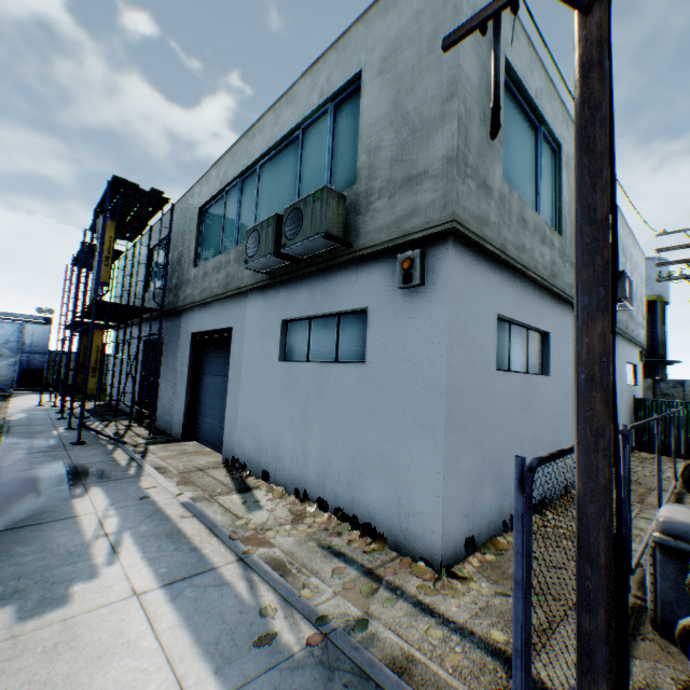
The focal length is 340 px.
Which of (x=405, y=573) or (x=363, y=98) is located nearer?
(x=405, y=573)

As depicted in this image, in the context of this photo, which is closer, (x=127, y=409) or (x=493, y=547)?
(x=493, y=547)

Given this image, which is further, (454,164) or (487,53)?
(487,53)

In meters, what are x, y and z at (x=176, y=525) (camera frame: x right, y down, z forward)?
(-2.87, 3.07, 5.86)

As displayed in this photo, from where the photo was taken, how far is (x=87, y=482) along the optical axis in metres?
7.70

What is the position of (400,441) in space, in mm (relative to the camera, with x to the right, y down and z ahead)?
(885, 1538, 5500)

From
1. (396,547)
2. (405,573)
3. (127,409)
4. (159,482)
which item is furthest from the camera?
(127,409)

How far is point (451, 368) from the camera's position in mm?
5129

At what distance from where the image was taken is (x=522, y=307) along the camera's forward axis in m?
7.10

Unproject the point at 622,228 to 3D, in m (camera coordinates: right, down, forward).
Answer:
(11.66, -4.91, 14.48)

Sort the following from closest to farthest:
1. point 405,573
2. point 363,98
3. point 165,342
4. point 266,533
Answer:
point 405,573 → point 266,533 → point 363,98 → point 165,342

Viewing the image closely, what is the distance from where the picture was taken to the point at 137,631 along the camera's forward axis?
3.50 m

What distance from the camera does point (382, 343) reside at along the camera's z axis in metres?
5.98

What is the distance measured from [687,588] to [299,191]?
906cm

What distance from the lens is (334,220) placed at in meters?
6.28

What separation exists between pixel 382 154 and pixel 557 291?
5.30m

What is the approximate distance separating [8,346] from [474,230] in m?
35.5

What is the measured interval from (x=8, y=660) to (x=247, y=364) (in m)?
6.79

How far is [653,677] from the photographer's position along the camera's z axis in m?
3.28

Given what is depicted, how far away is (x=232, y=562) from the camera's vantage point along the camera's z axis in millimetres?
4840

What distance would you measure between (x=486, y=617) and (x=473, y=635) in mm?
399

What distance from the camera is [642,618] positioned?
4.12 meters

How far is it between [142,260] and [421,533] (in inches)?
797
